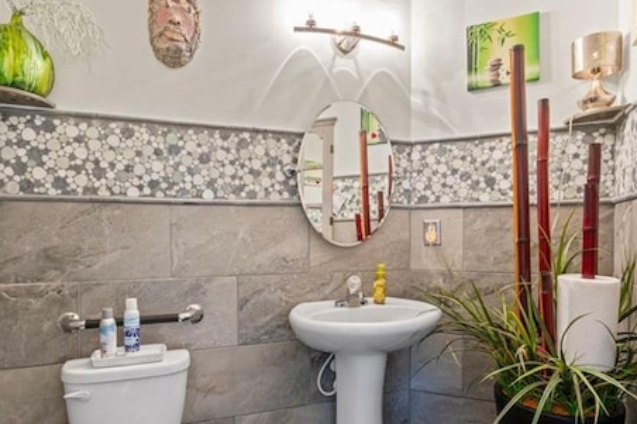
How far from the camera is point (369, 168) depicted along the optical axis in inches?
76.8

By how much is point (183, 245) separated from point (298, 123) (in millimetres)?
733

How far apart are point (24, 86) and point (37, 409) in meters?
1.12

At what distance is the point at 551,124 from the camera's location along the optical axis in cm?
177

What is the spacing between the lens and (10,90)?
4.28ft

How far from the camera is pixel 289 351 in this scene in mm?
1735

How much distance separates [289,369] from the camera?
173cm

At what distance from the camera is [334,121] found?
190 cm

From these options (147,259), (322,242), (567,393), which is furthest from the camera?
(322,242)

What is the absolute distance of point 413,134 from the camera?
2.06 m

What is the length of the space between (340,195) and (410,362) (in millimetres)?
897

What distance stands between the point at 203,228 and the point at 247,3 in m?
0.98

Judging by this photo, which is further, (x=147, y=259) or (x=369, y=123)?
(x=369, y=123)

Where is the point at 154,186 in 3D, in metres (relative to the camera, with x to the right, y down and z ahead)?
(-0.64, -0.09, 1.59)

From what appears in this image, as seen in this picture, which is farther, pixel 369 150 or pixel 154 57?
pixel 369 150

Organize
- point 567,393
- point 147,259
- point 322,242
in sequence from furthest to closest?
point 322,242 → point 147,259 → point 567,393

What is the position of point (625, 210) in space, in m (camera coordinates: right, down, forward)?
(1.15, 0.00, 1.55)

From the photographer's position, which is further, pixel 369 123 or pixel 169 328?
pixel 369 123

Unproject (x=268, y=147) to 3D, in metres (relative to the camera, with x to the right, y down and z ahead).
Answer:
(-0.22, -0.27, 1.78)

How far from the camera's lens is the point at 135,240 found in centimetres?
154

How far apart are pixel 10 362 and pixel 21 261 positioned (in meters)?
0.36

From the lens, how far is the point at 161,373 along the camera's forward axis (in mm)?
1330

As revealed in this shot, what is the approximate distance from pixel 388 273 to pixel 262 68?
109cm
